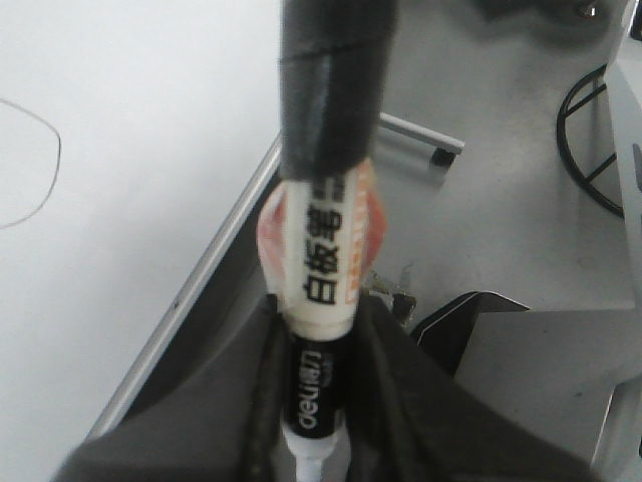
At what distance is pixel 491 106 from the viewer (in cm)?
144.3

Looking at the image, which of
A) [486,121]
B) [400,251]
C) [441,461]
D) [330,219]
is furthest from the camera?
[486,121]

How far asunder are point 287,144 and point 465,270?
1182 mm

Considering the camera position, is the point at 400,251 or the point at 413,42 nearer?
the point at 400,251

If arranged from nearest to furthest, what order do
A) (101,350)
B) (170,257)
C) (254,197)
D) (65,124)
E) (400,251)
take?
(65,124), (101,350), (170,257), (254,197), (400,251)

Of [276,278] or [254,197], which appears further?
[254,197]

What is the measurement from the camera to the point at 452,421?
0.072 metres

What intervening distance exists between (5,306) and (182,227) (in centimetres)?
12.9

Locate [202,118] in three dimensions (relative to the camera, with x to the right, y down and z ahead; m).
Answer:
(-0.095, -0.080, 0.393)

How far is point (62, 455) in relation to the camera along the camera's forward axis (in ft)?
1.153

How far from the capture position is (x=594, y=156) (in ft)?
4.434

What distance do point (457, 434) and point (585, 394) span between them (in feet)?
1.713

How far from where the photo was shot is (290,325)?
109 mm

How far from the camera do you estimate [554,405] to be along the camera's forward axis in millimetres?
544

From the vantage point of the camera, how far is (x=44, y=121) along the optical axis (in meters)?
0.313

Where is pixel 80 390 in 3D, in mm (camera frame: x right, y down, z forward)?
(-171, 122, 353)

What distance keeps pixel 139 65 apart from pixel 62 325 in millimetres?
188

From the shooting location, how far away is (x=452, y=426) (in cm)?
7.0

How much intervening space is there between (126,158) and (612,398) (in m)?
0.471

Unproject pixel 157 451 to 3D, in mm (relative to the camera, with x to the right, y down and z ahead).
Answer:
(-19, 27, 58)

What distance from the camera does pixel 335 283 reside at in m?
0.102

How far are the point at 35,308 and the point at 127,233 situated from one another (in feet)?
0.249

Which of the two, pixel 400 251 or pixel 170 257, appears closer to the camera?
pixel 170 257
